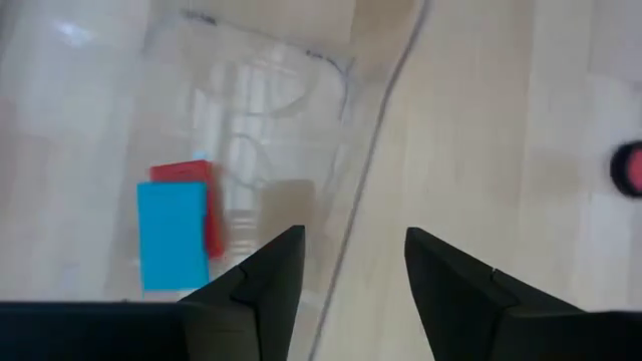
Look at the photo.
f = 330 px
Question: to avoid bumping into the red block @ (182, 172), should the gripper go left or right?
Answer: right

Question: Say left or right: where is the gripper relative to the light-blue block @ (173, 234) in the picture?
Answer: right

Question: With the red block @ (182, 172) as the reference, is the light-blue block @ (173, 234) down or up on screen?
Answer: down

